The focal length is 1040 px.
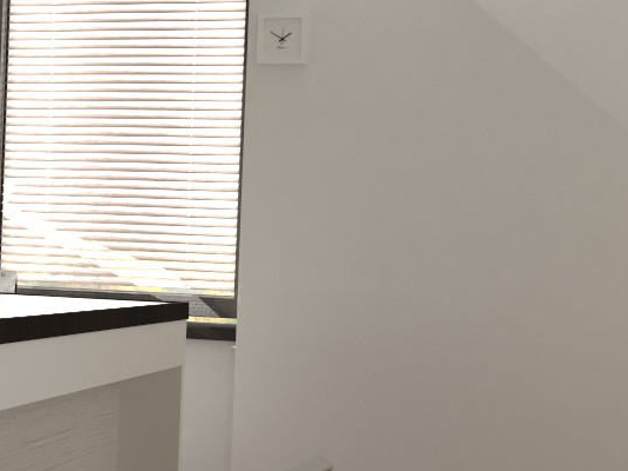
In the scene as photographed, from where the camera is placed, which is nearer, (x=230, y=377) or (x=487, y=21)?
(x=487, y=21)

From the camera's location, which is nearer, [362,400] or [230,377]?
[362,400]

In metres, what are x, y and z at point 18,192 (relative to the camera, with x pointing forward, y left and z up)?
(4.31, 1.21, 0.17)

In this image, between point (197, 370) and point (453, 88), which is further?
point (197, 370)

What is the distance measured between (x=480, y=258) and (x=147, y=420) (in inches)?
48.3

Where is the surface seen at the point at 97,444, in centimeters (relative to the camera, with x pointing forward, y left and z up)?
(313, 65, -63)

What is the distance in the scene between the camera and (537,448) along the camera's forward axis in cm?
347

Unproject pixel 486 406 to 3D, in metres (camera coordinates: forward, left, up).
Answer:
(3.52, -0.58, -0.58)

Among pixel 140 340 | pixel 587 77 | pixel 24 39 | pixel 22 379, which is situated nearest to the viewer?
pixel 22 379

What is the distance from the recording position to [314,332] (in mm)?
3675

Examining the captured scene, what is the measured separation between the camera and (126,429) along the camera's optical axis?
326cm

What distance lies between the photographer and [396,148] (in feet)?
11.9

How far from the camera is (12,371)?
226 cm

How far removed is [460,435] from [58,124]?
6.72 ft

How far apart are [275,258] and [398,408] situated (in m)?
0.68

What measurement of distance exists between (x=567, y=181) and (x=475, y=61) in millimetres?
515

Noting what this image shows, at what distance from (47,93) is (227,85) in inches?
103

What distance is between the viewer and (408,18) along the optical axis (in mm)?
3624

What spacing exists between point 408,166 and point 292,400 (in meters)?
0.92

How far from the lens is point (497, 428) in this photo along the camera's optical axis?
351 cm

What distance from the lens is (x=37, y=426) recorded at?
2780 mm

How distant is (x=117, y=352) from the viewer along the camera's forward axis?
9.08 feet

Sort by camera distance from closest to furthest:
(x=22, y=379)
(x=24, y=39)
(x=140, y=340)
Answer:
1. (x=22, y=379)
2. (x=140, y=340)
3. (x=24, y=39)
